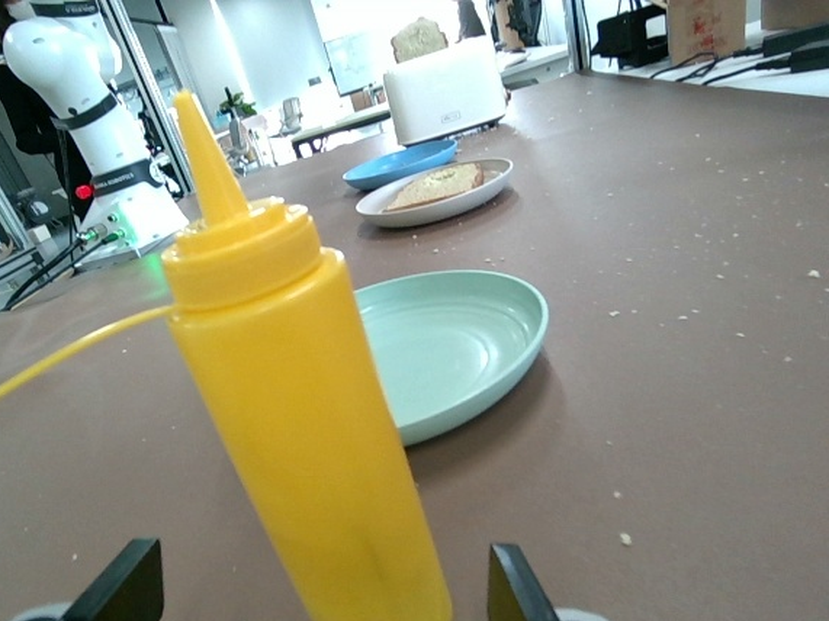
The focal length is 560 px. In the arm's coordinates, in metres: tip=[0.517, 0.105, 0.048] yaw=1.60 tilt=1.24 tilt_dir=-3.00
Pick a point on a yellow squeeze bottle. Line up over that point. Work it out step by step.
Yellow squeeze bottle: at (266, 319)
Where the gripper would land: (331, 555)
Gap right in the picture ≈ 0.013 m, after correcting for the viewing angle (in raw pixels, the point is left of the landing spot)
Gap up in the picture ≈ -0.005 m, after correcting for the viewing angle (in raw pixels, the point is above the landing spot)
Picture right, in the arm's axes = (cos(yaw), sin(yaw)) = (cos(1.60), sin(1.60)) = (-0.029, 1.000)
Picture up, in the arm's axes = (-sin(yaw), cos(yaw)) = (-1.000, -0.029)
Move = gap right · picture right + gap up · picture up = 0.013 · (-0.029, 1.000) + (-0.005) · (-1.000, -0.029) = (0.005, 0.013) m
New position = tip + move = (0.517, 0.105) + (0.005, 0.013) = (0.522, 0.118) m
Distance to move = √(0.005² + 0.013²) = 0.014 m
Already lined up (within 0.02 m)? 0.014 < 0.02, so yes
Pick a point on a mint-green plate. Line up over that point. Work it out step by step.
Mint-green plate: at (456, 337)
Where the gripper would land: (331, 555)
Gap right in the picture ≈ 0.059 m
Gap up in the picture ≈ 0.213 m
Picture right, in the arm's axes = (cos(yaw), sin(yaw)) = (cos(1.60), sin(1.60)) = (-0.029, 1.000)
Picture up, in the arm's axes = (-sin(yaw), cos(yaw)) = (-1.000, -0.029)
Move = gap right · picture right + gap up · picture up = 0.059 · (-0.029, 1.000) + 0.213 · (-1.000, -0.029) = (-0.215, 0.053) m
New position = tip + move = (0.517, 0.105) + (-0.215, 0.053) = (0.302, 0.158) m
Distance to move = √((-0.215)² + 0.053²) = 0.221 m
Already lined up (within 0.02 m)? 0.221 ≥ 0.02, so no
